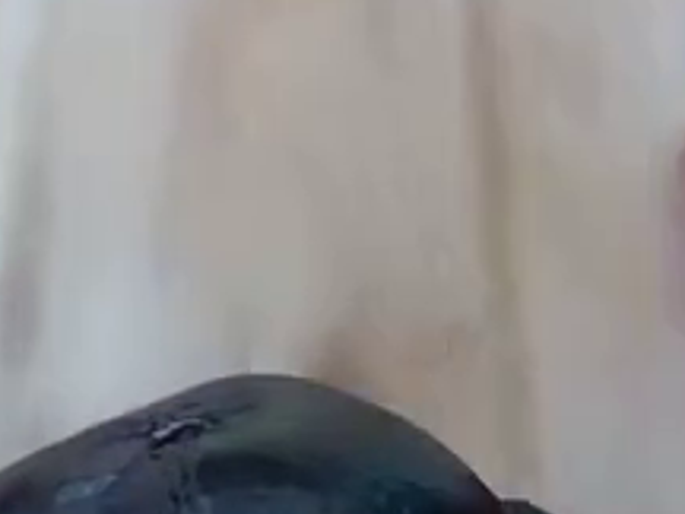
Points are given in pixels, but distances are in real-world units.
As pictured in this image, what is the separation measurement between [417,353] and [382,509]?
86mm

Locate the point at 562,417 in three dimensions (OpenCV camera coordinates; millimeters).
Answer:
(35, 27, 176)

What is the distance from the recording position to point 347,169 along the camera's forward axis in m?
0.183

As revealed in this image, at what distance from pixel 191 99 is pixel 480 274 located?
0.190 ft

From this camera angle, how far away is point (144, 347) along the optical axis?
161mm

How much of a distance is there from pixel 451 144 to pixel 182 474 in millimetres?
114

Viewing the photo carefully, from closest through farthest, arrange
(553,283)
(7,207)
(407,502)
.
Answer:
(407,502) → (7,207) → (553,283)

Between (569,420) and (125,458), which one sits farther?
(569,420)

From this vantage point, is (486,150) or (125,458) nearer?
(125,458)

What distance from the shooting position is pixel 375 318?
0.174 metres

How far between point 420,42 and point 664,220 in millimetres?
53

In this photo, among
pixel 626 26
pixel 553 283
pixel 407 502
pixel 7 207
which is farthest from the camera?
pixel 626 26

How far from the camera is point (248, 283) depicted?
170 millimetres

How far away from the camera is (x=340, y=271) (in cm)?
17.5

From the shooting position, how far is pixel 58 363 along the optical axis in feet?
0.512

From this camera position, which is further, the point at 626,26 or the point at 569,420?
the point at 626,26

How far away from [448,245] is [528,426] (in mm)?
33

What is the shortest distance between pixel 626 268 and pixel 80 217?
3.71 inches

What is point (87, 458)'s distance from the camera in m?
0.093

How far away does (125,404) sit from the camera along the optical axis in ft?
0.513

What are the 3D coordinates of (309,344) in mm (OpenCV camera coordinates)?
(-6, 14, 169)

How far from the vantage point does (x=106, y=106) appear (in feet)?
0.577

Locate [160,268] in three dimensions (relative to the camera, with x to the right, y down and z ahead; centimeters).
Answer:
(-3.0, 0.2, 16.7)
